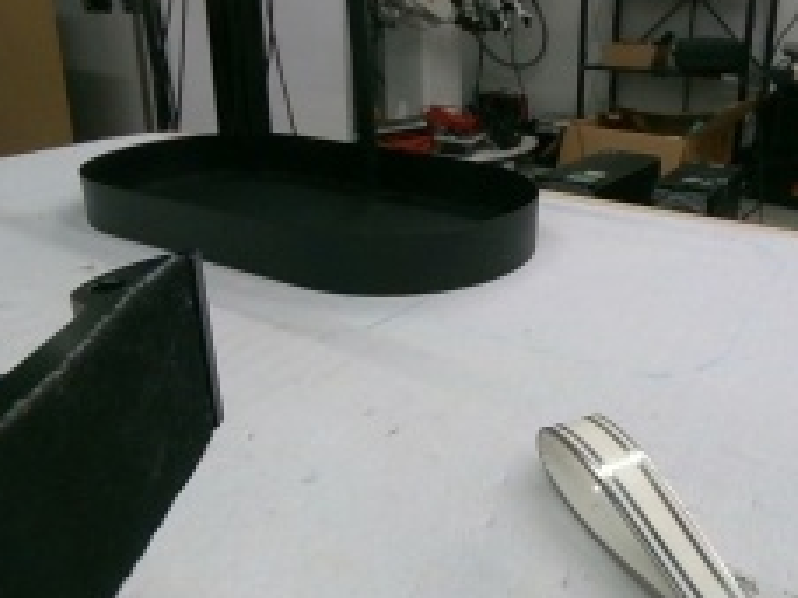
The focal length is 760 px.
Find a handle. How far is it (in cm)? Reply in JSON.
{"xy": [645, 526], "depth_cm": 17.8}
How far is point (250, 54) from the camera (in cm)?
154.5
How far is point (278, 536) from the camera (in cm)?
19.5
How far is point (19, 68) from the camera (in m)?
1.931
